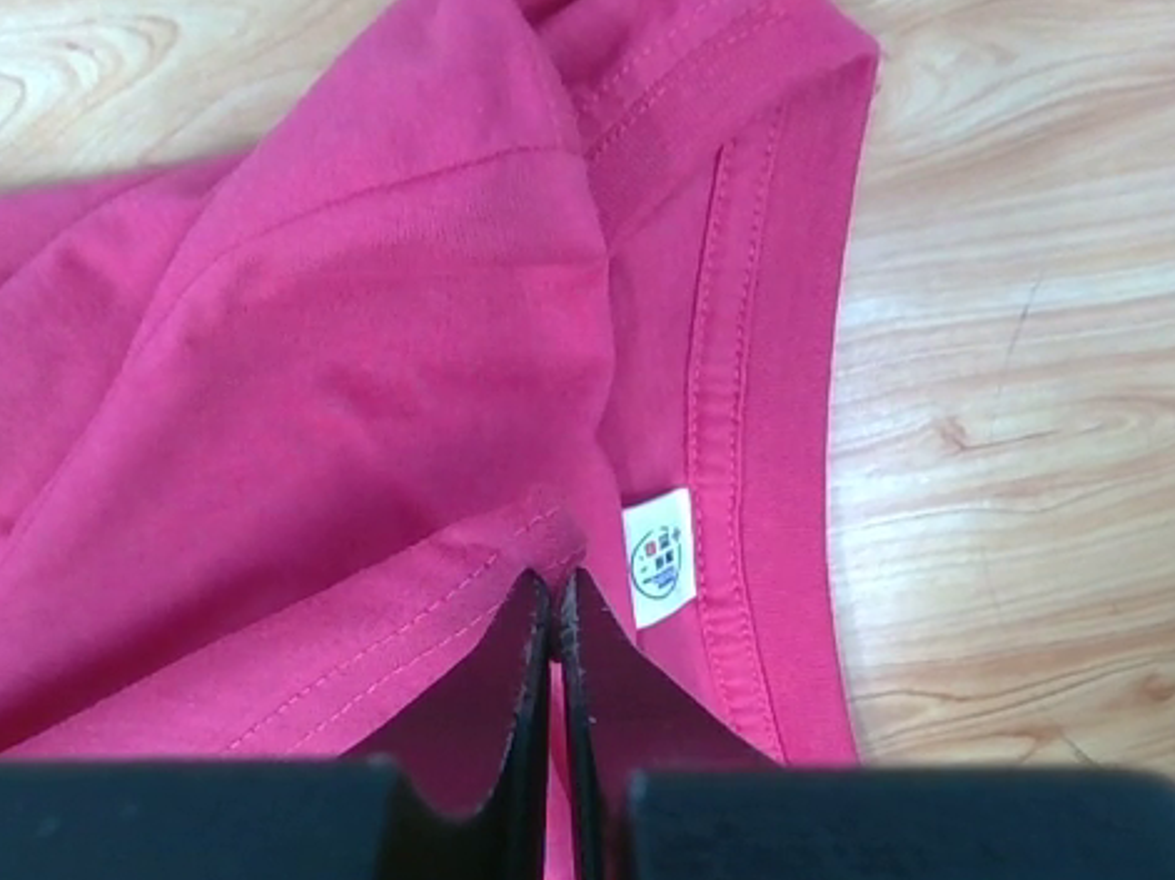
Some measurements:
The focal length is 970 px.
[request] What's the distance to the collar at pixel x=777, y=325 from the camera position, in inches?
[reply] ~7.8 in
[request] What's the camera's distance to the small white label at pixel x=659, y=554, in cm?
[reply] ~20.5 cm
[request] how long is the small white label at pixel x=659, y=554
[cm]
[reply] ~2.6 cm
